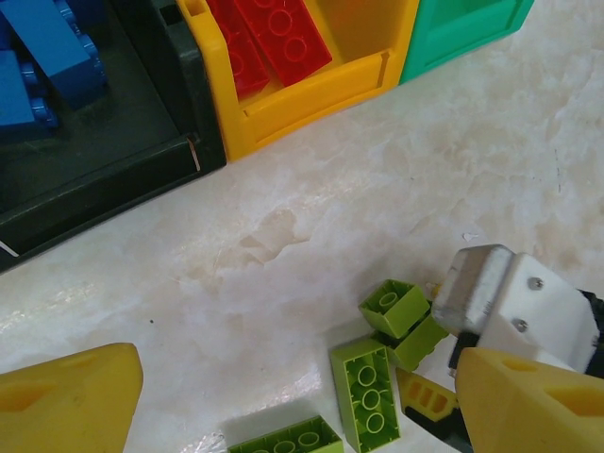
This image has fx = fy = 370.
The distance between the lens and the point at column 346, row 408 is 239 millimeters.
The estimated depth of the point at column 73, row 308 from the camera is 197 millimeters.
The containers at column 302, row 105 appears at a camera distance of 200 millimeters.
The camera sees the point at column 258, row 230 at a depth of 233 millimeters.
The distance between the lens and the point at column 549, row 168 is 324 millimeters.
The camera is separated from the point at column 60, row 422 by 64 millimeters.
Relative to the camera, the point at column 484, row 322 sits at a depth of 150 millimeters.
The point at column 446, row 116 has a depth from the camera of 286 millimeters.
